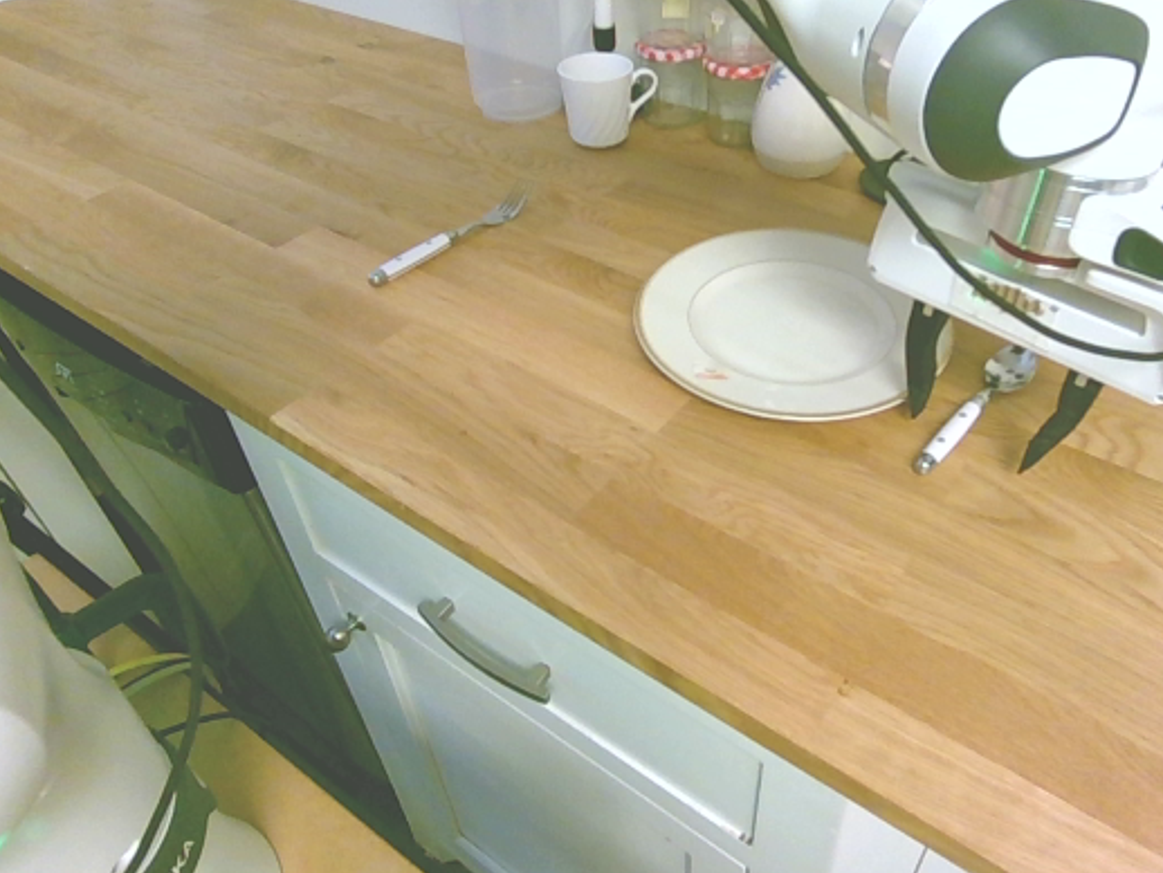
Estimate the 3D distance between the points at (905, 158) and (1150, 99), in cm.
15.2
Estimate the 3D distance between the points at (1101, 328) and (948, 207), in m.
0.109
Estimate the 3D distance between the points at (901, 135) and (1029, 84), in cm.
6.0
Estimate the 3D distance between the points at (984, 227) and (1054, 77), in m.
0.155
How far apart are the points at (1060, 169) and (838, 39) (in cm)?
13.2
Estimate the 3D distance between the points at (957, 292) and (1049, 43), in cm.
21.0
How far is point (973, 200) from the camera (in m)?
0.515
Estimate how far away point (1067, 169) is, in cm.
44.1
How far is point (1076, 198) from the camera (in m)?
0.447
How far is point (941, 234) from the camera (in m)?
0.537
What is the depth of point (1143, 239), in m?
0.441
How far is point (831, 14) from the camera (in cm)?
42.5
